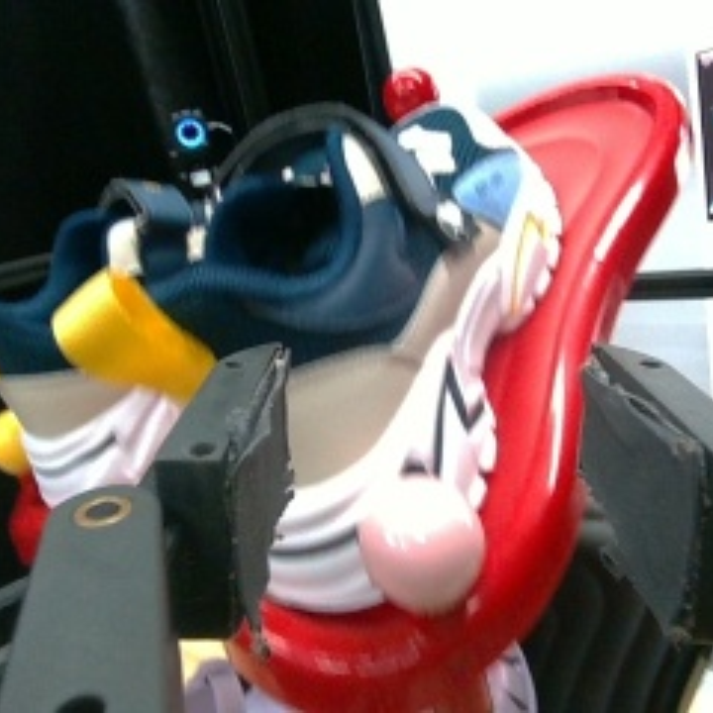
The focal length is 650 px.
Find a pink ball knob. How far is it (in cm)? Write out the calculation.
Location: (423, 545)
Edges: (393, 602), (450, 488)
Size in the image = sqrt((450 - 393)^2 + (602 - 488)^2) = 127 px
True size: about 3.0 cm
Depth = focal length * true size / size in the image = 650 * 3.0 / 127 = 15.4 cm
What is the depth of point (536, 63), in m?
1.520
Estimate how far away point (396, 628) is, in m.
0.160
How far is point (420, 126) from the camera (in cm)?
27.3
